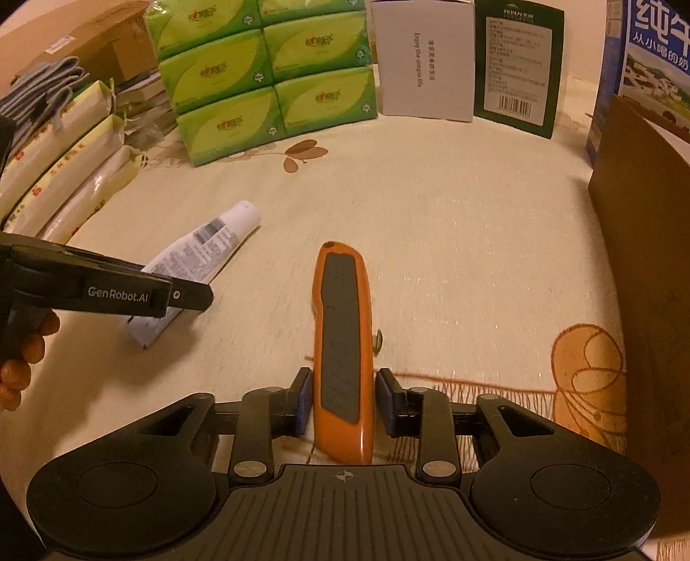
1. how far away is the orange utility knife seen at <343, 350> from the camera in this shot
Answer in centimeters. Round it.
Around 14 cm.
2. From where this photo was taken, how far away is point <239, 161>? Answer in centimeters. Round it.
Depth: 36 cm.
3. Which has the larger distance to the camera, point <425, 34> or point <316, 433>?
Point <425, 34> is deeper.
